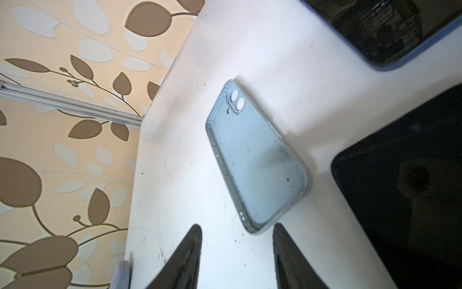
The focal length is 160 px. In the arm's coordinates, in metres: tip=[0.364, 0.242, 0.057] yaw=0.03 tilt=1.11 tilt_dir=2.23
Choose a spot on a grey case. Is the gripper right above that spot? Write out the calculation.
Grey case: pixel (267, 177)
Where the gripper would land: (282, 225)
Offset right in the image ≈ -0.012 m
Offset up in the image ≈ 0.035 m
Image right, in the arm's axes = (cos(yaw), sin(yaw)) = (cos(0.03), sin(0.03)) = (1.000, 0.030)
Image up, in the arm's axes = (-sin(yaw), cos(yaw)) = (-0.030, 1.000)
Move = offset right * image right + offset up * image up = -0.012 * (1.000, 0.030) + 0.035 * (-0.030, 1.000) = (-0.013, 0.035) m
Target = tip + move = (0.364, 0.242) + (-0.013, 0.035) = (0.351, 0.277) m
Distance to move = sqrt((-0.013)^2 + 0.035^2) = 0.037 m
Lined up (within 0.02 m)? 0.037 >= 0.02, so no
